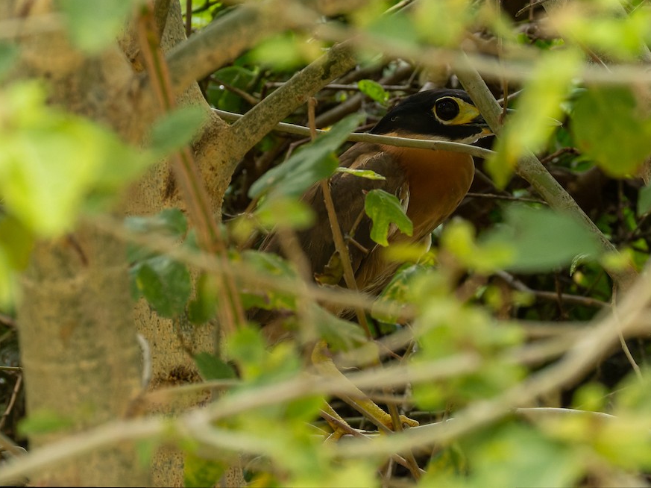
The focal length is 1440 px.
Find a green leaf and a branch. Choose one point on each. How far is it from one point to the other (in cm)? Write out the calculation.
Green leaf: at (534, 113), depth ≈ 63.1 cm
Branch: at (374, 138), depth ≈ 103.3 cm
Offset in the image plane ≈ 8.8 cm
Depth offset = 103.3 - 63.1 = 40.2 cm
Straight-line distance = sqrt(offset in the image plane^2 + depth offset^2) = sqrt(8.8^2 + 40.2^2) = 41.2 cm
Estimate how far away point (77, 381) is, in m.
0.731
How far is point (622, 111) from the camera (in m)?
0.689
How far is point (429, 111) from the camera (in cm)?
150.0
